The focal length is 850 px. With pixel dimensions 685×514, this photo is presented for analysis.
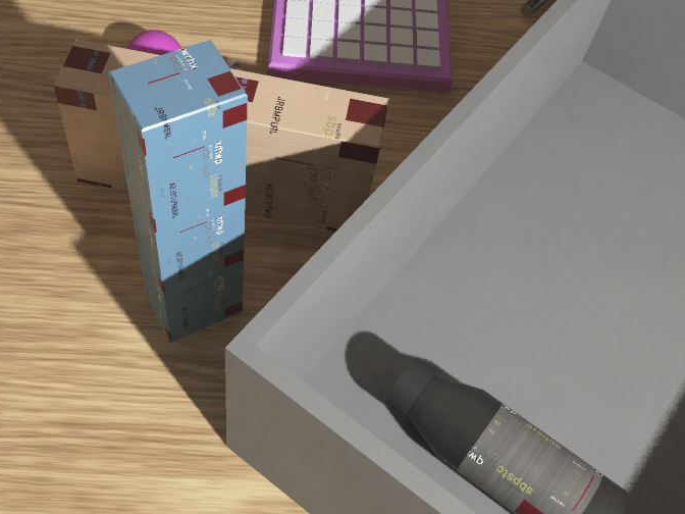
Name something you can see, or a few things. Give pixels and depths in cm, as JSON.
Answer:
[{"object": "bottle", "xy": [501, 448], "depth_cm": 42.4}, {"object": "box", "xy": [186, 182], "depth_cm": 36.8}]

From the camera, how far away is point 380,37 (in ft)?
1.998

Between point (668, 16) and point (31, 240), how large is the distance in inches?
17.19

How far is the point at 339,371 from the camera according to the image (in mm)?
481

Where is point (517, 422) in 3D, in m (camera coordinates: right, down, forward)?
(0.088, 0.084, 0.433)

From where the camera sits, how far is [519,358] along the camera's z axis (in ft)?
1.636

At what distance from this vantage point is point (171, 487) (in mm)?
438

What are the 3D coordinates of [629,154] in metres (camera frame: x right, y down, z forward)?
(0.198, -0.071, 0.593)

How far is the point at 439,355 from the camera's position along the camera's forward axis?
0.494 m

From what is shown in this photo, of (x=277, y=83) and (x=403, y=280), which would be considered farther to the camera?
(x=403, y=280)

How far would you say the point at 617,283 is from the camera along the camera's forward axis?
1.754 ft

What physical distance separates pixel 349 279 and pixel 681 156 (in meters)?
0.299

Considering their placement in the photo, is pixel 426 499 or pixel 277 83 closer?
pixel 426 499

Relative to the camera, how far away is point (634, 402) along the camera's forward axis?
0.492m

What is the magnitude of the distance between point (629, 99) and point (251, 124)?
12.04 inches

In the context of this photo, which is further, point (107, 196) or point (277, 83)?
point (107, 196)

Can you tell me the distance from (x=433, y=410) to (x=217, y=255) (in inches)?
5.36

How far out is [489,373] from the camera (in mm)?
491
